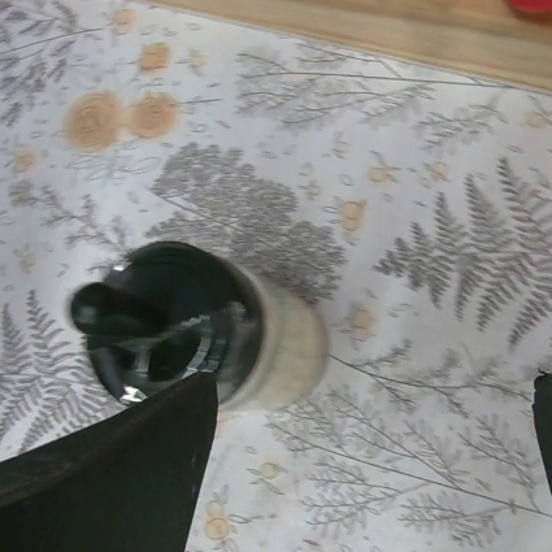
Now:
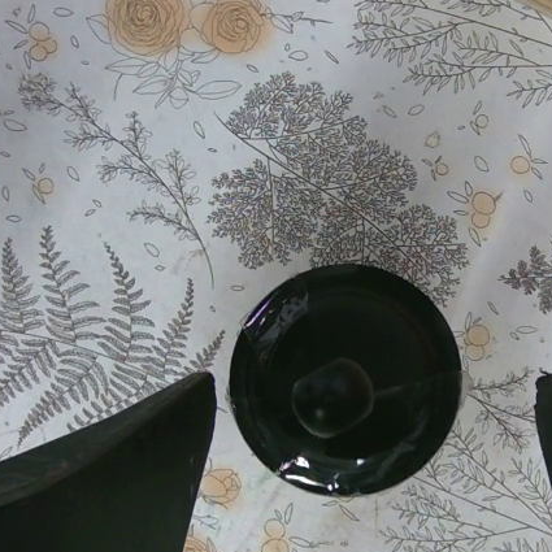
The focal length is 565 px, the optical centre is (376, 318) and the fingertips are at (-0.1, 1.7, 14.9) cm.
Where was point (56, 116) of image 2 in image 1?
[34, 208]
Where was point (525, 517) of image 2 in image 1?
[425, 473]
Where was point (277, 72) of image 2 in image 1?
[185, 143]
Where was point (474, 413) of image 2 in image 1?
[368, 386]
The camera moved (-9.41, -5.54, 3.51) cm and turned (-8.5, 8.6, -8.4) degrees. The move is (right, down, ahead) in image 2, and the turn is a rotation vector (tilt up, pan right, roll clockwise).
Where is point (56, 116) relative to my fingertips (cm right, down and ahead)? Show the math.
Same point in image 1: (34, 208)
Lens distortion: small
Without the rotation = (34, 208) rotated by (8.5, -8.6, 8.4) degrees = (-86, 34)
Parallax in x = -86 - 56 = -142 px
Pixels from centre = -86 - 376 = -462 px
Depth = (focal length · move right - pixels from centre · move ahead) / parallax = (565 · (-9.41) - (-462) · 3.51) / (-142) = (-5316.65 - (-1621.62)) / (-142) = -3695.03 / (-142) = 26.0 cm
Right of the camera ≈ -14.9 cm
Down from the camera ≈ -9.5 cm
Offset = (right, down, depth) - fingertips = (-14.9, -9.5, 26.0) - (-0.1, 1.7, 14.9) = (-14.8, -11.2, 11.1) cm
Would the fingertips close on that exact spot? no
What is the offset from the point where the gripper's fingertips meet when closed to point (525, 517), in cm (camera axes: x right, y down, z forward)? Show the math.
Same point in image 1: (425, 473)
Lens distortion: small
Without the rotation = (425, 473) rotated by (8.5, -8.6, 8.4) degrees = (323, 385)
Parallax in x = 323 - 525 = -202 px
Pixels from centre = 323 - 376 = -53 px
Depth = (focal length · move right - pixels from centre · move ahead) / parallax = (565 · (-9.41) - (-53) · 3.51) / (-202) = (-5316.65 - (-186.03)) / (-202) = -5130.62 / (-202) = 25.4 cm
Right of the camera = (x - centre x) · depth / focal length = (525 - 376) · 25.4 / 565 = 6.7 cm
Down from the camera = (y - centre y) · depth / focal length = (517 - 318) · 25.4 / 565 = 8.9 cm
Offset = (right, down, depth) - fingertips = (6.7, 8.9, 25.4) - (-0.1, 1.7, 14.9) = (6.8, 7.2, 10.5) cm
Would the fingertips close on that exact spot? no
